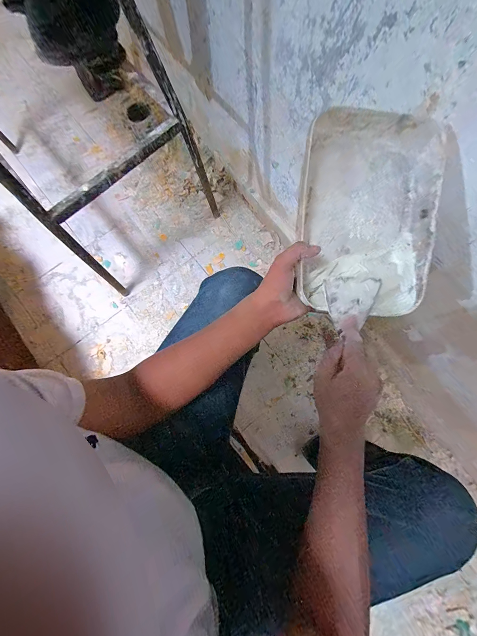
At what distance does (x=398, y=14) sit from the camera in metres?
0.357

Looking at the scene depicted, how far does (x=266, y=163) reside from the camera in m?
0.826

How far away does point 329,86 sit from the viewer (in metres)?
0.506

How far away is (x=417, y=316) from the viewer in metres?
0.681

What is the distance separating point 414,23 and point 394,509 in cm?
67.1

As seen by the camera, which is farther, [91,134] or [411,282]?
[91,134]

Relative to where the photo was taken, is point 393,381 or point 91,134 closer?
point 393,381

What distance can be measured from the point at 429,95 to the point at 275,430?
0.883 m

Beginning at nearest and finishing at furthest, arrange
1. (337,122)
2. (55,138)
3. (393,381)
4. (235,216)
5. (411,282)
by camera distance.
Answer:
(337,122) < (411,282) < (393,381) < (235,216) < (55,138)

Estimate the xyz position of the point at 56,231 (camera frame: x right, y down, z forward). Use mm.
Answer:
(-431, -205, 637)

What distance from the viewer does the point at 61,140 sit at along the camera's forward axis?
4.143 feet

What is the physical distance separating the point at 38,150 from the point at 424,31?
153.3 centimetres

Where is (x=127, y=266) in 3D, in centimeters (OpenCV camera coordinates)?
(-44.1, -20.4, 107.3)

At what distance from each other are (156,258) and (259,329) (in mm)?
822

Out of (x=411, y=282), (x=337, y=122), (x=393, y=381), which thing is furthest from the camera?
(x=393, y=381)

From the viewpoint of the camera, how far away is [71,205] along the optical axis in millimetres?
626

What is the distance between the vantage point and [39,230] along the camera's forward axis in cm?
119.7

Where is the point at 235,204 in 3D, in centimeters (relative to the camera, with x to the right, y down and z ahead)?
(-1.4, -46.2, 109.7)

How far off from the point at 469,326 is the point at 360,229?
13.88 inches

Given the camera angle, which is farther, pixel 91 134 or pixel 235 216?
pixel 91 134

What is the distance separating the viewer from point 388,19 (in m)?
0.368

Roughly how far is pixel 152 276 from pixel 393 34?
905 mm

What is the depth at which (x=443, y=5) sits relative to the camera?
317 mm
